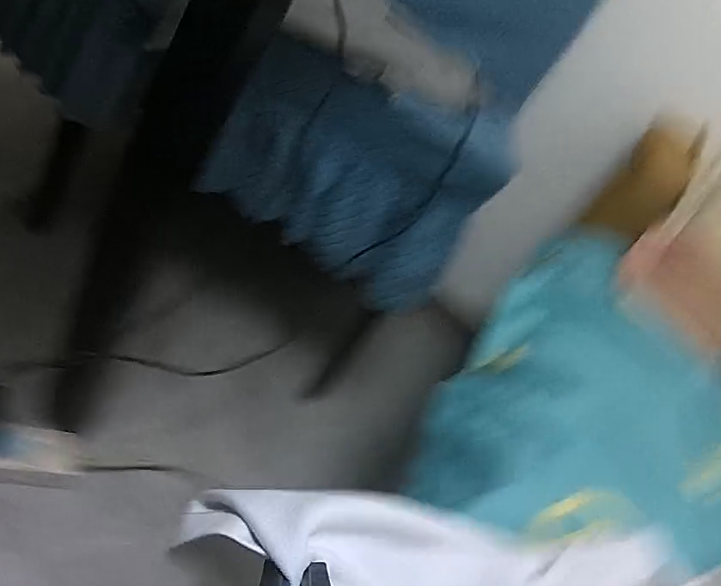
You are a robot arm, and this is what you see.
Input: Estimate depth: the dark table leg at (186, 108).
Output: 44cm.
Input: Estimate depth: point (434, 137).
Output: 67cm.
Input: Estimate depth: point (113, 68).
Output: 69cm.
